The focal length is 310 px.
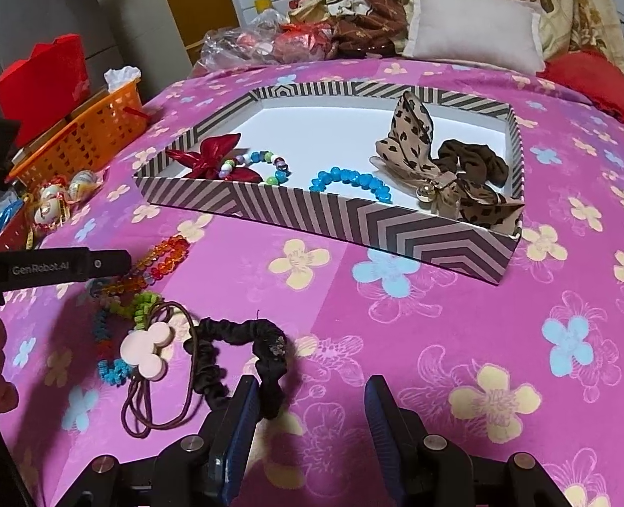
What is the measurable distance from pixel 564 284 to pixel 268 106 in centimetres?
41.1

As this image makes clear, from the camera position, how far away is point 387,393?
3.76 inches

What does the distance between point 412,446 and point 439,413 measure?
5.6 cm

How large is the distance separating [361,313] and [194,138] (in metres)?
0.29

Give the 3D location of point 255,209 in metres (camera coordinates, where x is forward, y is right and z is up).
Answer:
(0.214, -0.040, 0.032)

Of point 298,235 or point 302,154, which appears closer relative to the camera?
point 298,235

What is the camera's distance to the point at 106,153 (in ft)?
1.59

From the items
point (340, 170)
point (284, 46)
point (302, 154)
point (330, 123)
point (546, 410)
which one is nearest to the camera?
point (546, 410)

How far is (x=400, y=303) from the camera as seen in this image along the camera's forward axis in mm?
157

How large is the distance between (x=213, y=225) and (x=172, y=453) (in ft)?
0.65

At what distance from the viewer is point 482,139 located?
267 millimetres

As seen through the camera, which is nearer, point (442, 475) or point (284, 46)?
point (442, 475)

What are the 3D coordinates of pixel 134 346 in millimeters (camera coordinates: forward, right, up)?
(157, -107, -52)

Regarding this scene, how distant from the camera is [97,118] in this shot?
43.7 cm

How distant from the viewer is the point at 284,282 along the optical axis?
182 mm

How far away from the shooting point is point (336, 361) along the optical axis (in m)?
0.14

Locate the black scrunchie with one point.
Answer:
(249, 346)

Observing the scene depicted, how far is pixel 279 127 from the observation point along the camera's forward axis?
0.35m
